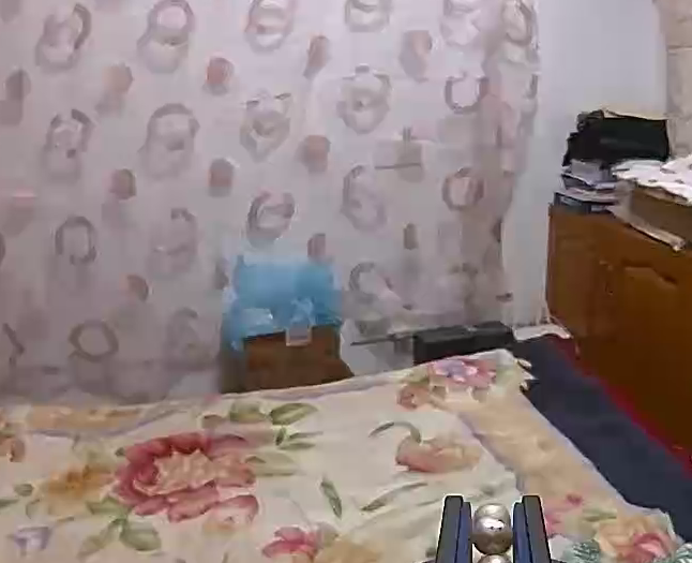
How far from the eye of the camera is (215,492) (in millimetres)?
1102

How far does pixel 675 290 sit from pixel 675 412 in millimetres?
366

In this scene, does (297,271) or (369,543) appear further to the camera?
(297,271)

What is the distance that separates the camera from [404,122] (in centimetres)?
210.6

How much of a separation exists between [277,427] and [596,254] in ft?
4.20

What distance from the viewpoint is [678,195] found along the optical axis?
1.60m

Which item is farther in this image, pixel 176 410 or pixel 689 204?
pixel 689 204

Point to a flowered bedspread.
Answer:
(238, 492)

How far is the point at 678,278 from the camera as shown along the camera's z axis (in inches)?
65.89

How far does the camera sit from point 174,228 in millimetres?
2027

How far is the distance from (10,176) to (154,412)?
1.00 metres

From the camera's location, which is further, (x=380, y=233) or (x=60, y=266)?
(x=380, y=233)

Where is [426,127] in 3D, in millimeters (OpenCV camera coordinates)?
(252, -508, 2121)

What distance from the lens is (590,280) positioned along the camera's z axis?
6.879ft

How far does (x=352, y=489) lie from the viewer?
3.592 ft

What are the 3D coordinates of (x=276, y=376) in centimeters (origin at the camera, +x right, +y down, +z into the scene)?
(-20.9, 27.7, 194.2)

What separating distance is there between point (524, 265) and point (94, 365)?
5.055ft

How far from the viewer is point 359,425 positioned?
1.29 m
